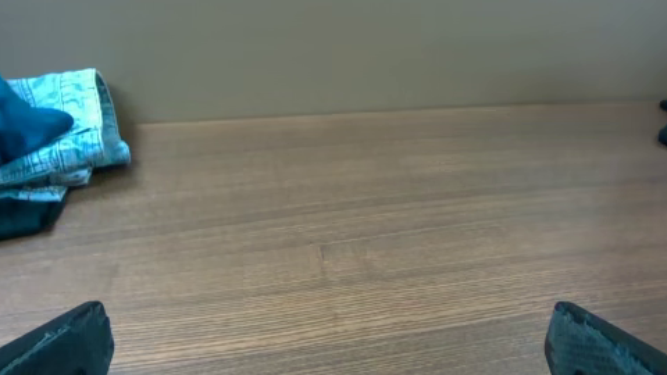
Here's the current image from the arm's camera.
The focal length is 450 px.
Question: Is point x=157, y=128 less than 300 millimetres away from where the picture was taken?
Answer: No.

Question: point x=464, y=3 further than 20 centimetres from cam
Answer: Yes.

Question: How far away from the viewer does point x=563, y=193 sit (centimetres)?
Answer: About 47.3 centimetres.

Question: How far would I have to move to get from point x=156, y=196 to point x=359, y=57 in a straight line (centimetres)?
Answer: About 31.3 centimetres.

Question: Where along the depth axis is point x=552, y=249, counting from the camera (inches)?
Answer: About 15.5 inches.

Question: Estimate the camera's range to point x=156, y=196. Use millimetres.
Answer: About 444 millimetres.

